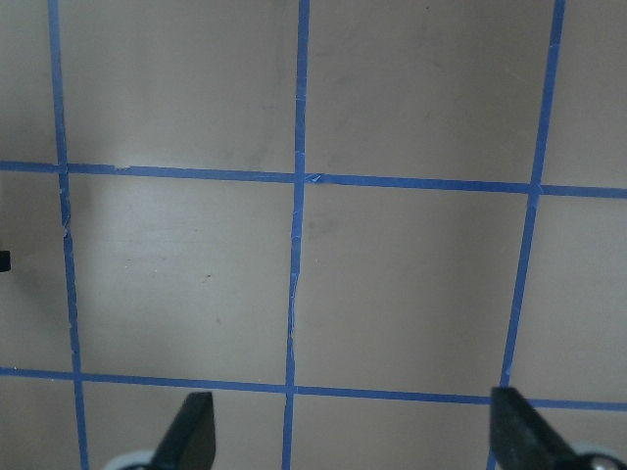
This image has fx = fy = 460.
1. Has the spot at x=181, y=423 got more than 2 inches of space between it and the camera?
Yes
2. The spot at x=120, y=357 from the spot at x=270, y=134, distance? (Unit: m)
0.301 metres
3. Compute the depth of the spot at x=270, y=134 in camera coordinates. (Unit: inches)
17.9 inches
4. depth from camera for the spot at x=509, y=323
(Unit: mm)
490 millimetres
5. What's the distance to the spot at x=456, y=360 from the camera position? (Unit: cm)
50.1 centimetres
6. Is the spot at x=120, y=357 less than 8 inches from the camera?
No
